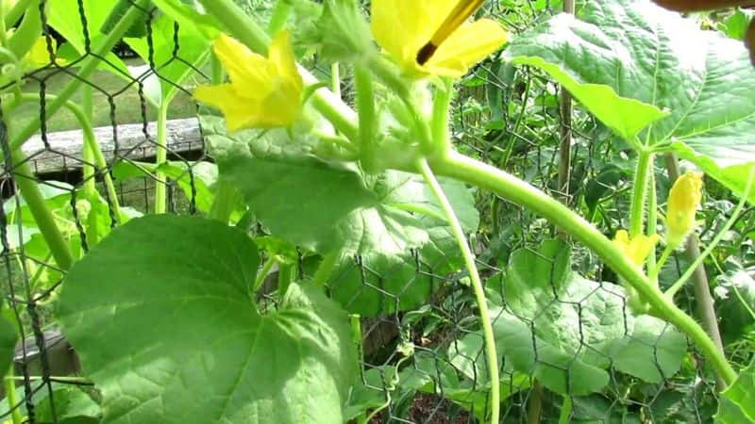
Width of the flower bud at (x=682, y=207) please.
Answer: 2.1 cm.
How long is the yellow cucumber flower at (x=256, y=85) in reality?
(1) 3.9 cm
(2) 10.6 cm
(3) 6.4 cm
Answer: 3
How long does the flower bud at (x=682, y=207) measure from end to end?
(1) 11.3 cm
(2) 5.9 cm
Answer: 2
In this image, which is closer: the yellow cucumber flower at (x=256, y=85) or the green stem at (x=585, y=236)?
(1) the green stem
(2) the yellow cucumber flower
Answer: 2
What distance separates the flower bud at (x=682, y=207) from the camera?
(1) 137.9 cm
(2) 210.5 cm
(3) 90.3 cm
(4) 59.2 cm
Answer: 3
